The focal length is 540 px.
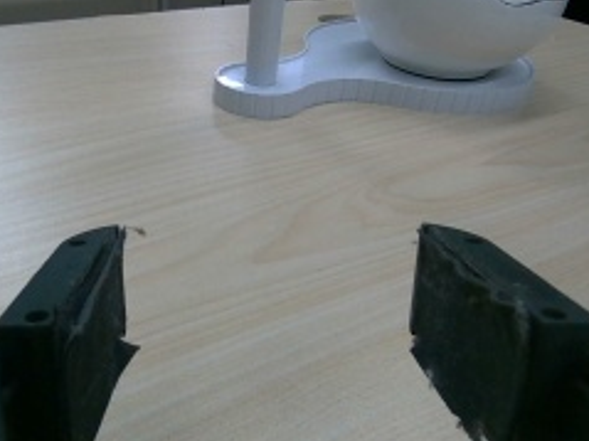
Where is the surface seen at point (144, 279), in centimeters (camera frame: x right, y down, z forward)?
(-5.6, 2.2, 19.4)

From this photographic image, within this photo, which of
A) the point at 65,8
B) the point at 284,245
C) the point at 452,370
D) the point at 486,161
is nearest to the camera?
the point at 452,370

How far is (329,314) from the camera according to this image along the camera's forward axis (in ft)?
0.638

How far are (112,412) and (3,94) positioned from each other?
0.806 ft

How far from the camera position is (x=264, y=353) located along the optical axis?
0.574 feet

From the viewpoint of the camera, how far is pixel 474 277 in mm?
87

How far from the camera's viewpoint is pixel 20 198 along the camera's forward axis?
0.225 m

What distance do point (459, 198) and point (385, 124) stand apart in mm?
83

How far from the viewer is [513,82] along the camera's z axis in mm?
381

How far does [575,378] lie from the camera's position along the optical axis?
0.073 metres

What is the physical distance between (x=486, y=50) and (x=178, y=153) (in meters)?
0.200

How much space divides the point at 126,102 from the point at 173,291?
175 millimetres

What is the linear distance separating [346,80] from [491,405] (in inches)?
11.71

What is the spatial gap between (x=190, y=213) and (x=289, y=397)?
0.102 m

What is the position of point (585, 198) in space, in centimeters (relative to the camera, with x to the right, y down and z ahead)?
(14.7, -1.1, 29.2)

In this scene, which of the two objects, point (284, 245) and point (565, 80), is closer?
point (284, 245)

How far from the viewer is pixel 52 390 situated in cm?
6.6

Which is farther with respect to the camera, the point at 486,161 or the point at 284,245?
the point at 486,161

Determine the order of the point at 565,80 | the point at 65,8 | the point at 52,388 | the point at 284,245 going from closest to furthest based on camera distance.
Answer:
the point at 52,388, the point at 284,245, the point at 565,80, the point at 65,8

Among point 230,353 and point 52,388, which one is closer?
point 52,388

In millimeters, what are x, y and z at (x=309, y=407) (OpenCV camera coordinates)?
(4, 56, 161)

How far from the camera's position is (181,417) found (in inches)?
5.93

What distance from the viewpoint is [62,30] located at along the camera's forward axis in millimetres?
427
